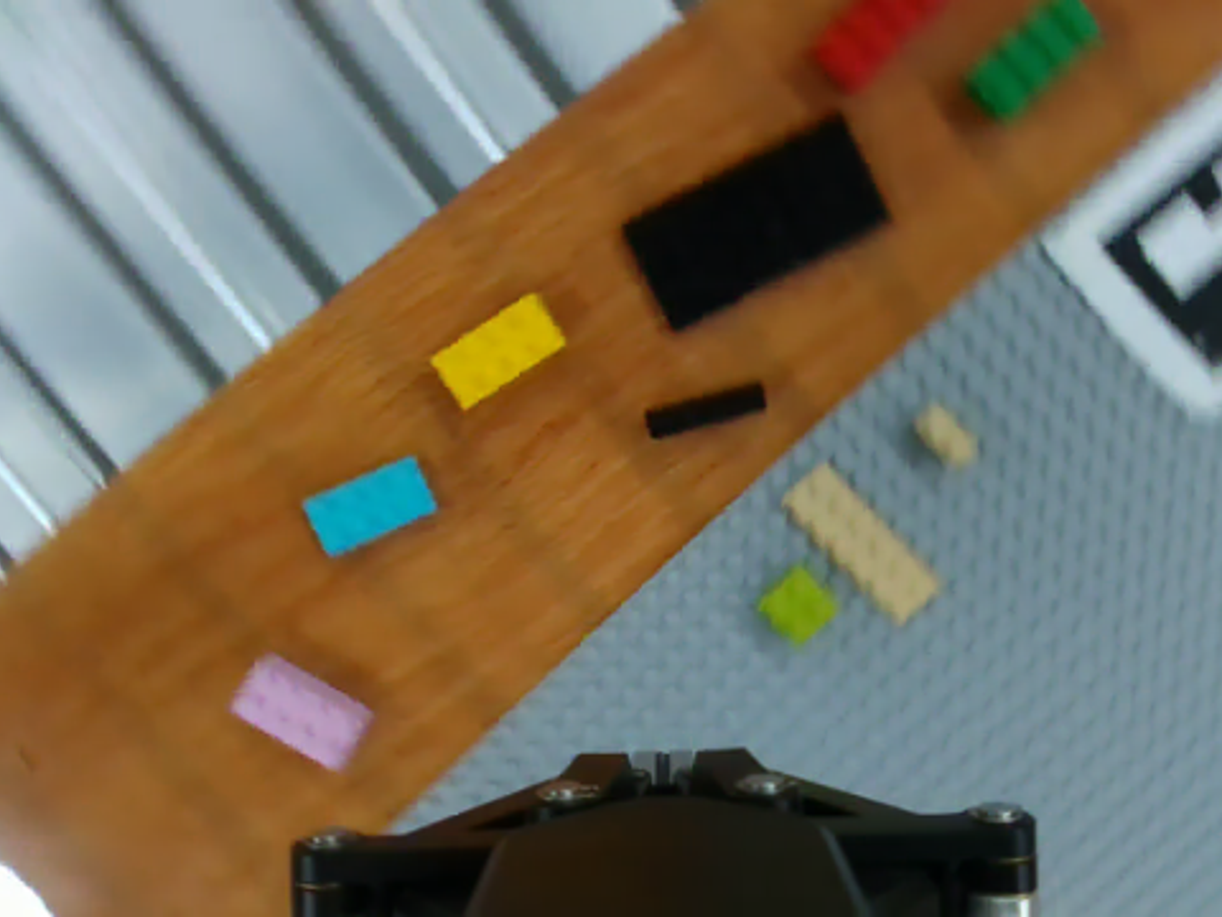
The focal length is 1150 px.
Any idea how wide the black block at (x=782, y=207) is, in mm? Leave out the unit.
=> 30
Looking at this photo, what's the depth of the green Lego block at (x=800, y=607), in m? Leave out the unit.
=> 0.308
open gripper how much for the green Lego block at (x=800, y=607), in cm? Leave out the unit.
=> 1.7
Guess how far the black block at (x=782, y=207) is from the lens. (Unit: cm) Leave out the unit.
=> 29.7
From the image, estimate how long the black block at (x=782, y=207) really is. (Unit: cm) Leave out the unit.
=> 6.3
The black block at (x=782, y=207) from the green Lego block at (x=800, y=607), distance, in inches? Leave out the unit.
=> 4.2
